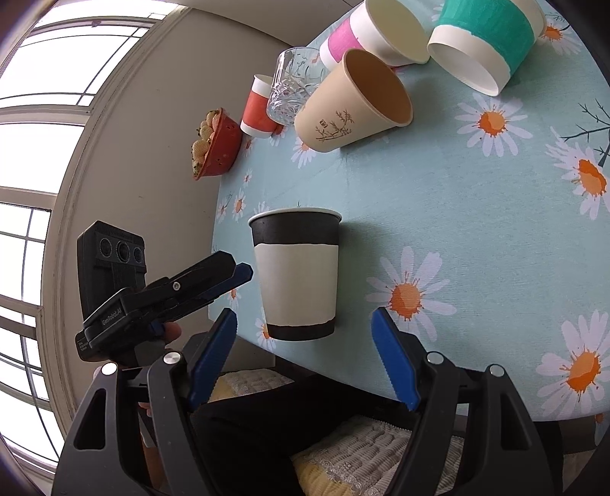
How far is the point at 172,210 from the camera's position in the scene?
0.724m

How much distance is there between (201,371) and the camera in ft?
0.229

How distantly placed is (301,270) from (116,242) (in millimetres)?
175

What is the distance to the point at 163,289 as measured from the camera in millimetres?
124

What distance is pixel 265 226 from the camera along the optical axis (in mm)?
160

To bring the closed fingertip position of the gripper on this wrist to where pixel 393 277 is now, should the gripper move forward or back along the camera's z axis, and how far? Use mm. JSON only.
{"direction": "forward", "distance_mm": 24}

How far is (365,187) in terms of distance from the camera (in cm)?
18.3

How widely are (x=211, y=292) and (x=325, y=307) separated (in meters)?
0.116

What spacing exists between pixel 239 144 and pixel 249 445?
0.589 m

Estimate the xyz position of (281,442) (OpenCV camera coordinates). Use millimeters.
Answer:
(-34, 316, 299)

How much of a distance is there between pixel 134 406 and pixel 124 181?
2.753ft

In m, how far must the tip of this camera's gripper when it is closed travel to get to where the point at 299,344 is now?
0.112

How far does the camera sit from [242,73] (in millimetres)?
933

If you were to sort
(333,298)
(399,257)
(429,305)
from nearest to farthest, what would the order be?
(429,305), (399,257), (333,298)

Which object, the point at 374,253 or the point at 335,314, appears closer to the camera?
the point at 374,253

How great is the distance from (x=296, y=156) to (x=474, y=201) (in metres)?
0.221

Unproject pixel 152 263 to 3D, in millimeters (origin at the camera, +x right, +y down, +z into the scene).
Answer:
(-503, 32, 673)

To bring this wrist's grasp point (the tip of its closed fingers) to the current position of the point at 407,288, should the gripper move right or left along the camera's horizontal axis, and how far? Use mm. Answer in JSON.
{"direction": "right", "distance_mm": 68}

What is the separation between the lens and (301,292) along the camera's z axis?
160 mm

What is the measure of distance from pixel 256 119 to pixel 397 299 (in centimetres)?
30.9

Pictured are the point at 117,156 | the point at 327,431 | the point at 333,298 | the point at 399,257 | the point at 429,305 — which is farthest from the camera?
the point at 117,156

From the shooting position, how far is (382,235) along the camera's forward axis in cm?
16.5

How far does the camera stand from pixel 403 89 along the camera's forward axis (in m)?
0.143

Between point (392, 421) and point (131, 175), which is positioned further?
point (131, 175)

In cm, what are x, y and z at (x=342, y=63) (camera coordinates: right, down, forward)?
(2.6, -12.4, 11.4)

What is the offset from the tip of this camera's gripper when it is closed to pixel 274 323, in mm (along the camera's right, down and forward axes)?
(-22, 15, 37)
